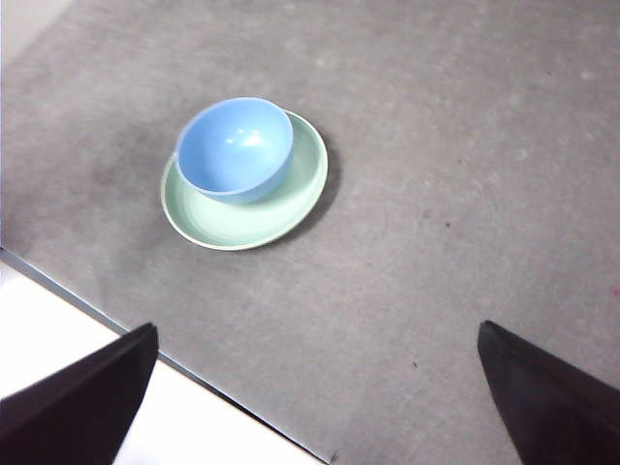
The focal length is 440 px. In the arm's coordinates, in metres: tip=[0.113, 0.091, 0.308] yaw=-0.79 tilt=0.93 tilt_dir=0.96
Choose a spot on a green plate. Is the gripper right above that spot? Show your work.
Green plate: pixel (214, 225)
Spot straight below the gripper: (397, 442)
Error right in the picture ≈ -0.188 m
Error up in the picture ≈ 0.228 m
Picture right, in the arm's axes = (cos(yaw), sin(yaw)) = (cos(-0.79), sin(-0.79)) = (0.704, -0.710)
Picture up, in the arm's axes = (-sin(yaw), cos(yaw)) = (0.710, 0.704)
Move = error right * picture right + error up * picture up = -0.188 * (0.704, -0.710) + 0.228 * (0.710, 0.704) = (0.030, 0.294) m
Goal = tip + move = (0.113, 0.091) + (0.030, 0.294) = (0.143, 0.385) m
Length of the move = sqrt(0.030^2 + 0.294^2) = 0.296 m
Lined up (within 0.02 m)? 0.296 >= 0.02, so no
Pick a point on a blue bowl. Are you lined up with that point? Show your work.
Blue bowl: pixel (233, 149)
Spot straight below the gripper: (397, 442)
Error right in the picture ≈ -0.164 m
Error up in the picture ≈ 0.317 m
Picture right, in the arm's axes = (cos(yaw), sin(yaw)) = (cos(-0.79), sin(-0.79)) = (0.704, -0.710)
Picture up, in the arm's axes = (-sin(yaw), cos(yaw)) = (0.710, 0.704)
Move = error right * picture right + error up * picture up = -0.164 * (0.704, -0.710) + 0.317 * (0.710, 0.704) = (0.110, 0.340) m
Goal = tip + move = (0.113, 0.091) + (0.110, 0.340) = (0.223, 0.431) m
Length of the move = sqrt(0.110^2 + 0.340^2) = 0.357 m
Lined up (within 0.02 m)? 0.357 >= 0.02, so no
